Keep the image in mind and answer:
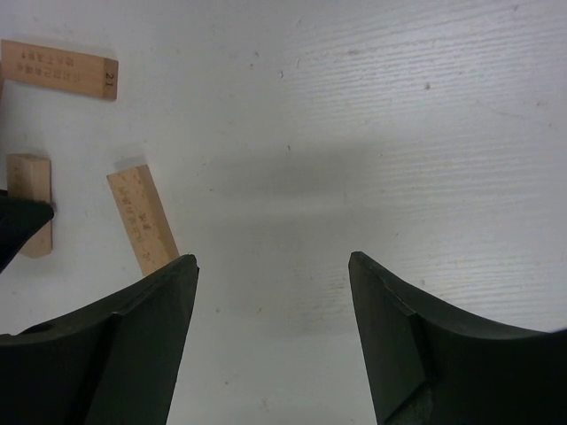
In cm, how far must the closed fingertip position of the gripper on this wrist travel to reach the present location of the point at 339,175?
9.0

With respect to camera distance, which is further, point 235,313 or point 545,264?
point 235,313

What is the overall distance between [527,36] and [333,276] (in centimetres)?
17.3

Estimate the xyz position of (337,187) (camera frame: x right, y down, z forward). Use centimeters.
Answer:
(3.3, -1.7, 22.0)

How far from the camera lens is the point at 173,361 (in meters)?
0.116

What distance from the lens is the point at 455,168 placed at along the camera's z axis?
0.204m

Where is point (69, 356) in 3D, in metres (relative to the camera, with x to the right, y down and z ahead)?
(-0.039, 0.025, 0.062)

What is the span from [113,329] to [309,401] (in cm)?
22.6

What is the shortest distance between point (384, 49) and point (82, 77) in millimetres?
185

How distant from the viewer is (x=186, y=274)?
0.432 ft

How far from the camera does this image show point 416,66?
0.195 metres

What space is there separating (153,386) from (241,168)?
15.2cm

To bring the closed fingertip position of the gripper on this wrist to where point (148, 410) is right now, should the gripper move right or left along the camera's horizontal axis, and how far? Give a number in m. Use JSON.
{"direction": "left", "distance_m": 0.033}

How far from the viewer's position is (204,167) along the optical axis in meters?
0.233

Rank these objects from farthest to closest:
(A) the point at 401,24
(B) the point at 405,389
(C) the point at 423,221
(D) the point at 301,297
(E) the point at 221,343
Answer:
(E) the point at 221,343, (D) the point at 301,297, (C) the point at 423,221, (A) the point at 401,24, (B) the point at 405,389

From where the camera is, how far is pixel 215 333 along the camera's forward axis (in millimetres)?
264

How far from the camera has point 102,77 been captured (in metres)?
0.216

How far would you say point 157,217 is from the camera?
9.36 inches

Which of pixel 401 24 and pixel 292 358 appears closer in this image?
pixel 401 24

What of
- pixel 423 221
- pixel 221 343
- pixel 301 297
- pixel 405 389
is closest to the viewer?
pixel 405 389

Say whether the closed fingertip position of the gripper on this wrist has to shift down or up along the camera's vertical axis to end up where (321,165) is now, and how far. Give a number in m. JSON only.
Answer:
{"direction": "up", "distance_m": 0.050}

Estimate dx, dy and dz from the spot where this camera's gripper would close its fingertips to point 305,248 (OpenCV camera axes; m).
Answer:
(0.018, 0.003, 0.085)

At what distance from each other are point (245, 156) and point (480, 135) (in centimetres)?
14.0

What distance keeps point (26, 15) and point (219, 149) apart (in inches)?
6.16

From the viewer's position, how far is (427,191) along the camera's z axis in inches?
8.28

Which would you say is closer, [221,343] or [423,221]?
[423,221]

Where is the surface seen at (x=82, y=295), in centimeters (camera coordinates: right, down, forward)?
(-16.2, 6.4, 27.8)
